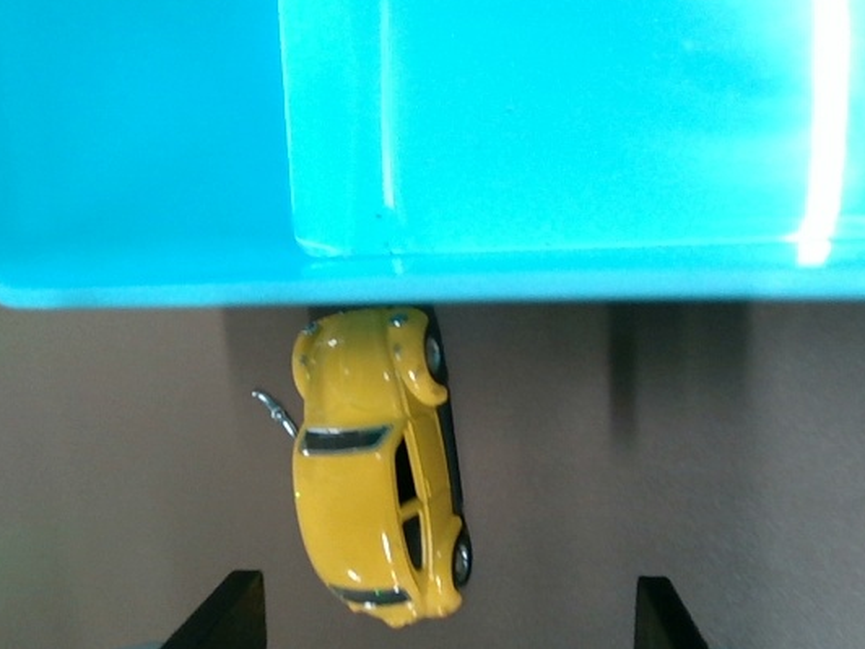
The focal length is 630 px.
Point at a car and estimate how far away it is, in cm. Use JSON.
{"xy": [379, 500], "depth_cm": 18.6}
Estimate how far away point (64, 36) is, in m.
0.130
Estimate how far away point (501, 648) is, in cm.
22.4
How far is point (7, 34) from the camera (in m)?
0.119
